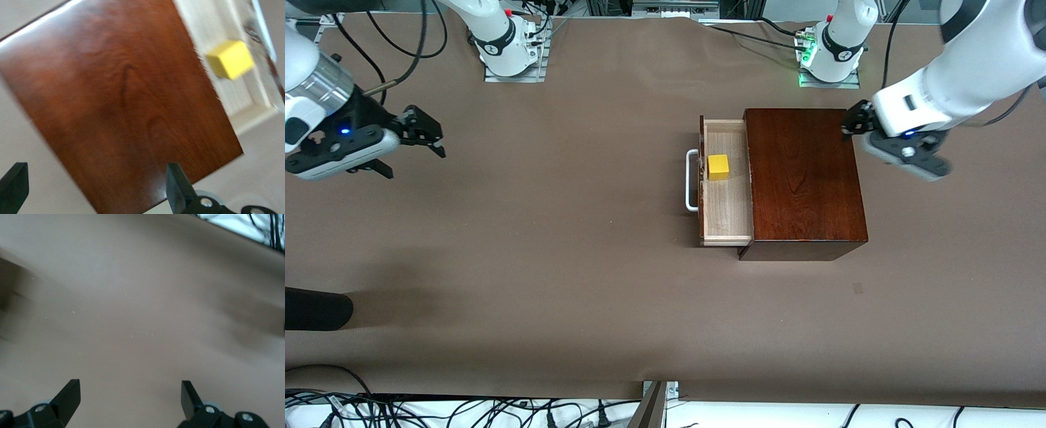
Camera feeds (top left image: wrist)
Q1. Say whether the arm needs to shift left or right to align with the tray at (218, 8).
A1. right

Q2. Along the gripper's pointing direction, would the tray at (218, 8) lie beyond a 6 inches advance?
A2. yes

